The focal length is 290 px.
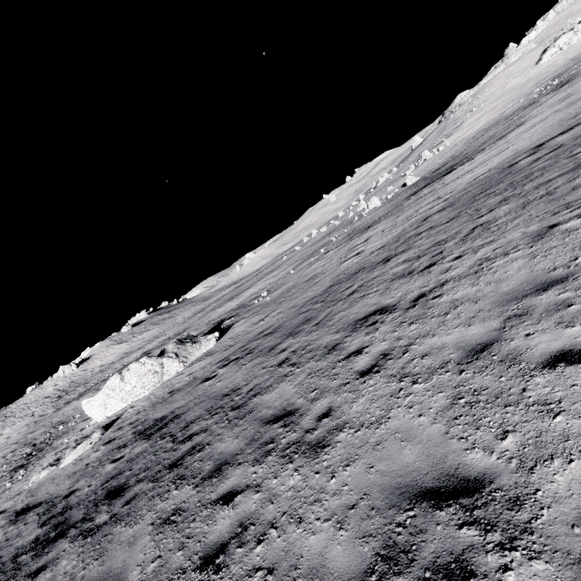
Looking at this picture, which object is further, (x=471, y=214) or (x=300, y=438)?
(x=471, y=214)

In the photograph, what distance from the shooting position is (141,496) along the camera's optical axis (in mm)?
7316

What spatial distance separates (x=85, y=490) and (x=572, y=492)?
42.7 feet

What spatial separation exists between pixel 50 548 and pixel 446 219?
17326 millimetres

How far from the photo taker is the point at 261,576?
3.63 metres

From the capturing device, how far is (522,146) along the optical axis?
664 inches

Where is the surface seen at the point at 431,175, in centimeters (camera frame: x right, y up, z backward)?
(1639, 1333, -3372)

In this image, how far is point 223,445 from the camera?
721 cm

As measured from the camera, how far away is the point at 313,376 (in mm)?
7613

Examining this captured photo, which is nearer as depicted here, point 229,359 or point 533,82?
point 229,359

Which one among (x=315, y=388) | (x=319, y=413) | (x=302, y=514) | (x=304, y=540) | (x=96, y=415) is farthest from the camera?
(x=96, y=415)

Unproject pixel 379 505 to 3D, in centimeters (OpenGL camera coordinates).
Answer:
(110, -264, -357)

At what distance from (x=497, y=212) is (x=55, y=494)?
1937cm

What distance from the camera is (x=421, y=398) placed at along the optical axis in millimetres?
4691

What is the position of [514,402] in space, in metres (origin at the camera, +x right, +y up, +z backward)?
(2.85, -1.43, -3.70)

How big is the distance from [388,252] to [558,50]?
7311 centimetres

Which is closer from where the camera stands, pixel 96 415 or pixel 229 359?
pixel 229 359

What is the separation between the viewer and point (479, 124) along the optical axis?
45.2 meters

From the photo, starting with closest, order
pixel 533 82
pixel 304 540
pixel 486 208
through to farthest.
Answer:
pixel 304 540 < pixel 486 208 < pixel 533 82

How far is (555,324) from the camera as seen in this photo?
4.39m

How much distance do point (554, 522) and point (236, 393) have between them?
8632 mm

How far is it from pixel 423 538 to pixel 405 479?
704mm

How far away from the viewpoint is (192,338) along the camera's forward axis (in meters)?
23.3
